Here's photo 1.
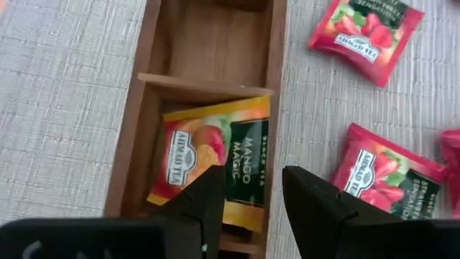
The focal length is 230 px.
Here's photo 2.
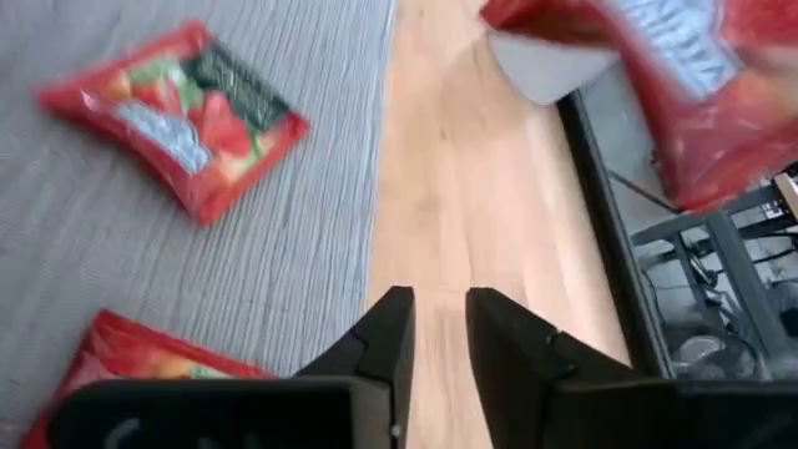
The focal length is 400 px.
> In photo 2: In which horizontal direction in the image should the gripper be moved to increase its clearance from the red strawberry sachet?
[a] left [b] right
b
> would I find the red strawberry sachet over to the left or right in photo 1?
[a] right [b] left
a
